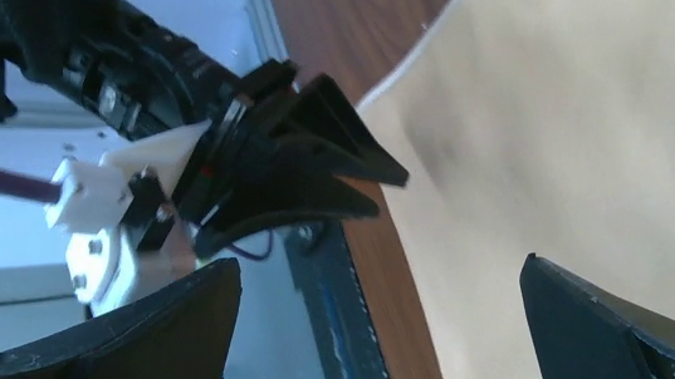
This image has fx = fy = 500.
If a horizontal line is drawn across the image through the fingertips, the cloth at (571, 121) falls above it.
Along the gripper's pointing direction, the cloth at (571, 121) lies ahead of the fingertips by 10.9 cm.
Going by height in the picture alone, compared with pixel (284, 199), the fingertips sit lower.
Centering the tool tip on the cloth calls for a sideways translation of 9.5 cm to the right.
